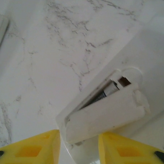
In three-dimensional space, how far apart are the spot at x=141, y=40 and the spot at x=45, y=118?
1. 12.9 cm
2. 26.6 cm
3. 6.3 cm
1
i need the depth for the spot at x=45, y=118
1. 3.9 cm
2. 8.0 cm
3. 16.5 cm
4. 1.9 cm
3
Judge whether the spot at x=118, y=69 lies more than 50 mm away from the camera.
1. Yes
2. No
1
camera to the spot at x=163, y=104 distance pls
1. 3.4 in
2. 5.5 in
1
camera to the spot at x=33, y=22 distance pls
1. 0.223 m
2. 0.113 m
1
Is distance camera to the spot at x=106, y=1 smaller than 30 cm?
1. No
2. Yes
2
